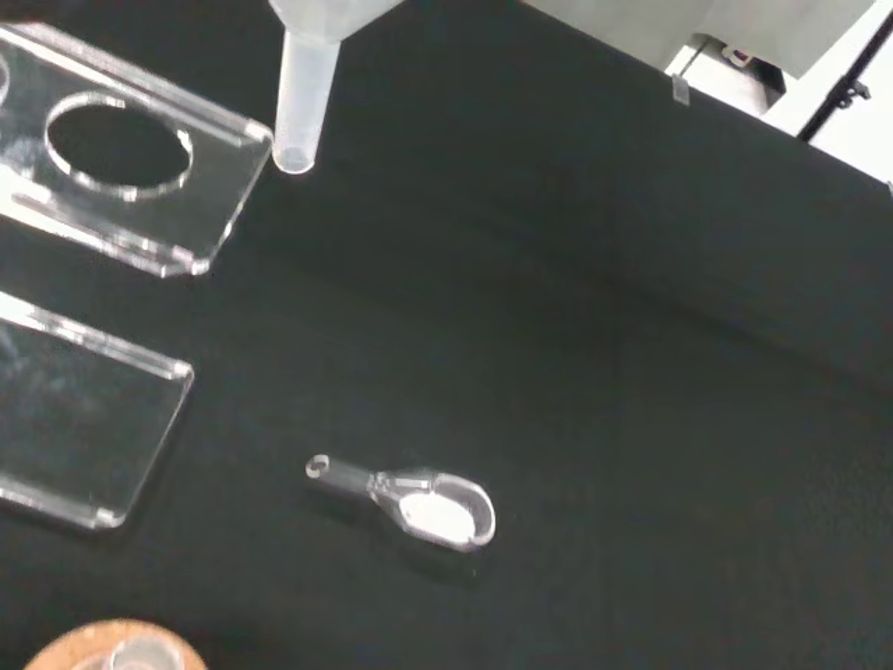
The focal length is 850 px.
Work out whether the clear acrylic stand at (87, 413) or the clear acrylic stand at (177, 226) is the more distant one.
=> the clear acrylic stand at (177, 226)
